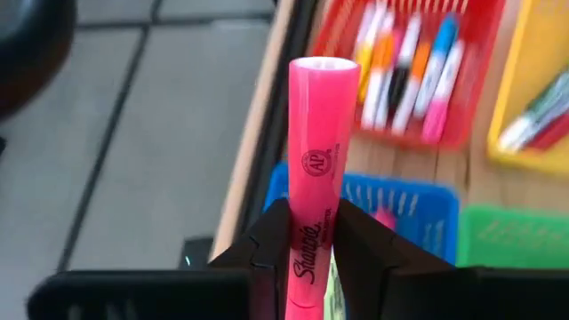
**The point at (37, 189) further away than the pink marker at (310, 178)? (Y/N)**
Y

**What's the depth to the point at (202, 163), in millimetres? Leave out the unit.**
1282

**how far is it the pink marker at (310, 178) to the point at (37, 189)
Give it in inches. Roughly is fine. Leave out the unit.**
83

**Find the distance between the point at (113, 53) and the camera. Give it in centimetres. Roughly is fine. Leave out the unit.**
175

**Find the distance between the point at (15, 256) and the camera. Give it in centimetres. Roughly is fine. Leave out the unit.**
153

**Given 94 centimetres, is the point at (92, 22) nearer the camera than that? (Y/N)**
N

